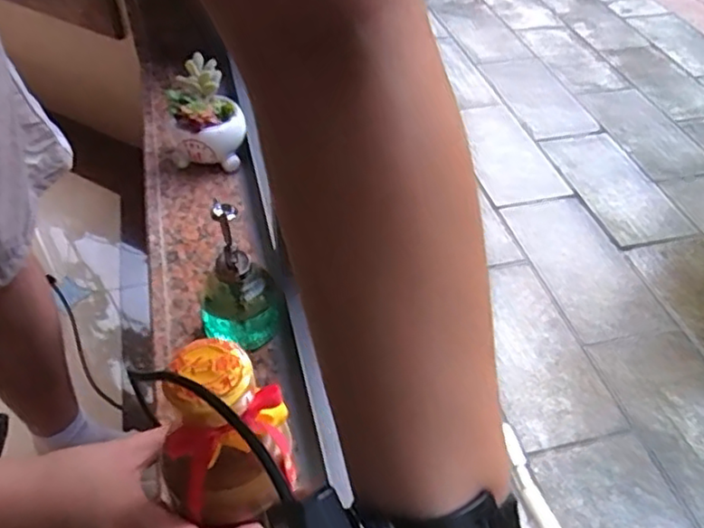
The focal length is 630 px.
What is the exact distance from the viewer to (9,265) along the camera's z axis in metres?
0.64

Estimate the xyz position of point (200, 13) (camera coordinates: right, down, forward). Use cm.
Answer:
(-20.9, -34.7, 87.6)

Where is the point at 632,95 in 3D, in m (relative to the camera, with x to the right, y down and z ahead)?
(0.958, -0.575, 2.162)

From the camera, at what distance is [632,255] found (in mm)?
1782

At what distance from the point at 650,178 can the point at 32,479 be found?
6.538ft

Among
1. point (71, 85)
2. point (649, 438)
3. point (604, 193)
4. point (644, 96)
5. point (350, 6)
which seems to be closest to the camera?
point (350, 6)

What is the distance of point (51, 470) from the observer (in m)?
0.39

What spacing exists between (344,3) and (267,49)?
0.03 metres

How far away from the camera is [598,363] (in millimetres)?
1565

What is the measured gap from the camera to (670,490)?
134.6 cm

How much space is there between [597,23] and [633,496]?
70.78 inches

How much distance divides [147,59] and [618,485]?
125.0 cm

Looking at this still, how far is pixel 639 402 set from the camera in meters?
1.48

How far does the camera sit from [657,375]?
1549 millimetres

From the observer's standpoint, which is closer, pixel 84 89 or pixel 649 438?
pixel 84 89

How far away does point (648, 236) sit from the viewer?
1828 millimetres

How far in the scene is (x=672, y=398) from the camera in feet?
4.92

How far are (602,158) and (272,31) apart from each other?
6.632ft

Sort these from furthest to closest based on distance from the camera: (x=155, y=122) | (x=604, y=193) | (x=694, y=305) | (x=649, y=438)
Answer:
(x=604, y=193) → (x=694, y=305) → (x=649, y=438) → (x=155, y=122)

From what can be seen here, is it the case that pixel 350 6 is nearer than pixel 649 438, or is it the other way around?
pixel 350 6

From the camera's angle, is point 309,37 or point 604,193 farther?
point 604,193

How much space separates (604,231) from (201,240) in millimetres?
1430

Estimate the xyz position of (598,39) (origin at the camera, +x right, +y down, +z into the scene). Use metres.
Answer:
(0.916, -0.835, 2.356)
